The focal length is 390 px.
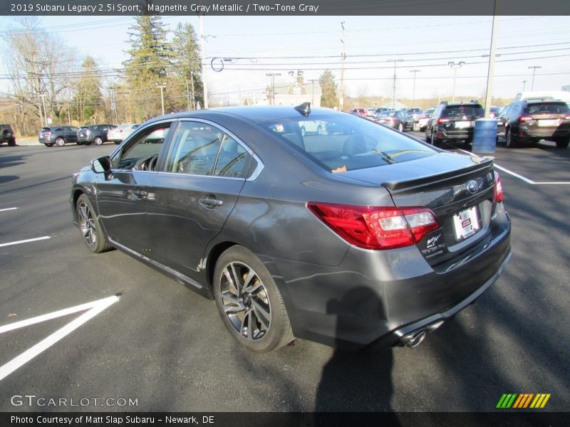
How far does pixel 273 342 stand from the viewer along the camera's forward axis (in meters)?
2.57

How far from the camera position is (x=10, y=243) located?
5.40 meters

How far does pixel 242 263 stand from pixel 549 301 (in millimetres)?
2611

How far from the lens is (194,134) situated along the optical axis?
327cm

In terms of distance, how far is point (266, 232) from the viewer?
7.89 feet

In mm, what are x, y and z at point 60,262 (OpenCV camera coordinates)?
(-2661, 588, 4676)

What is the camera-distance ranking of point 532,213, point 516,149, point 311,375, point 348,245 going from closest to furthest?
point 348,245, point 311,375, point 532,213, point 516,149

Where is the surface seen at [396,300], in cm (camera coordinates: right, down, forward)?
(59, 46, 207)

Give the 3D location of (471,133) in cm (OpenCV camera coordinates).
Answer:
(690, -297, 1458)

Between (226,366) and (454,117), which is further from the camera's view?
(454,117)

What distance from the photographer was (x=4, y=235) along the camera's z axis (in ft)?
19.1

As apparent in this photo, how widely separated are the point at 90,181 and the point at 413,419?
407cm

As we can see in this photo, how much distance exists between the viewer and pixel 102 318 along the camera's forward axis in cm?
333

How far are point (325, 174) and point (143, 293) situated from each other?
2.37 meters

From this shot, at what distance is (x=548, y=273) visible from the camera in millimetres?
3824

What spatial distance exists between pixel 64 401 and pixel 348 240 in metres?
1.95

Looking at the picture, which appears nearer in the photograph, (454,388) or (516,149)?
(454,388)

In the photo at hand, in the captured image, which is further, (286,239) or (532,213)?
(532,213)

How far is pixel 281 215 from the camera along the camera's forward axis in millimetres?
2342

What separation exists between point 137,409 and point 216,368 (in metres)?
0.53

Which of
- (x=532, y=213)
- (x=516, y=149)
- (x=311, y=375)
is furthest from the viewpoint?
(x=516, y=149)

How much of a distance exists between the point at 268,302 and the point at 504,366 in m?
1.56

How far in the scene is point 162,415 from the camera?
2240mm
